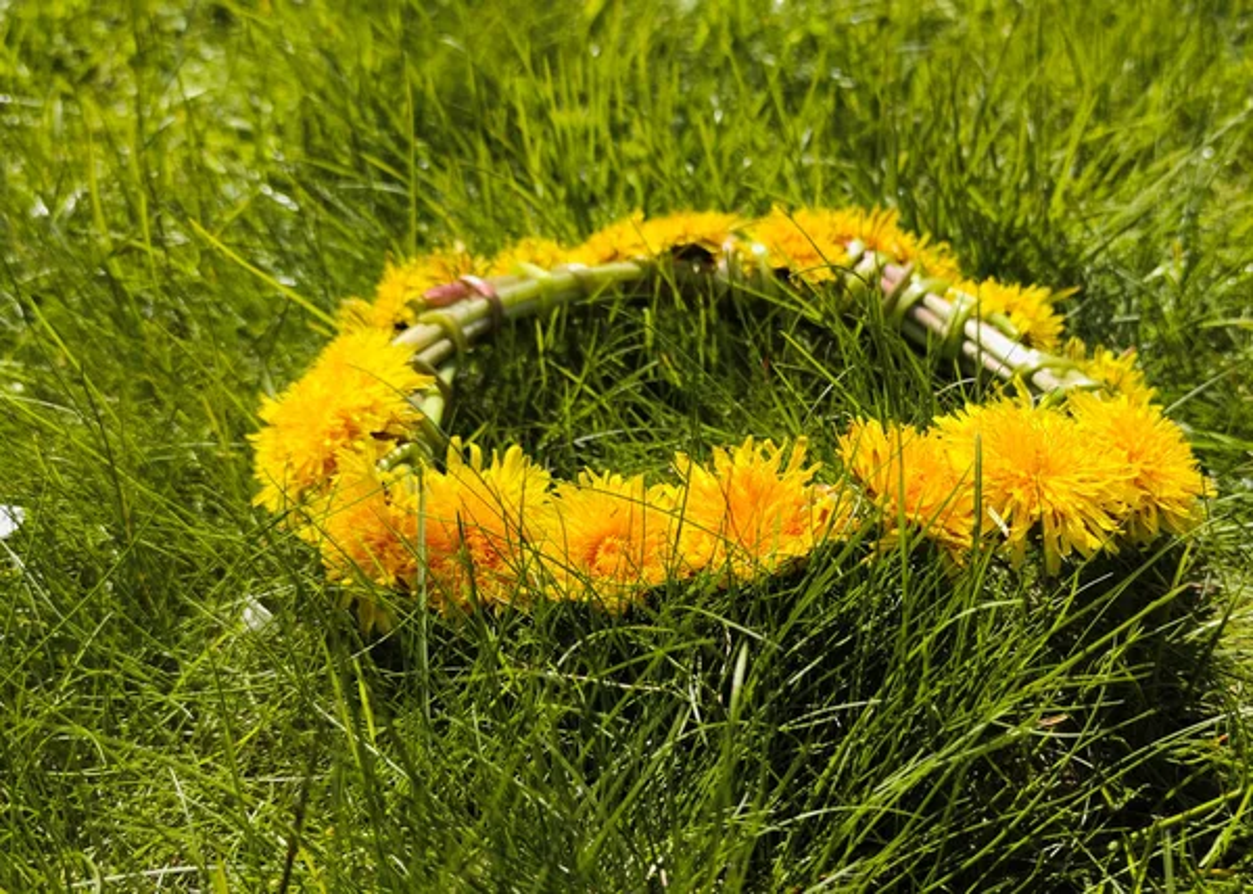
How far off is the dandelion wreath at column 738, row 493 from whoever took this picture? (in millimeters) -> 498 mm
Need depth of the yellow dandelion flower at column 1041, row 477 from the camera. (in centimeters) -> 49.8 cm
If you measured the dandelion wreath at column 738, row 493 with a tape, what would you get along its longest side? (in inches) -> 7.6 in
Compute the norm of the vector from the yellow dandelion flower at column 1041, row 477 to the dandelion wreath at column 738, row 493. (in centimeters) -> 6.3 cm
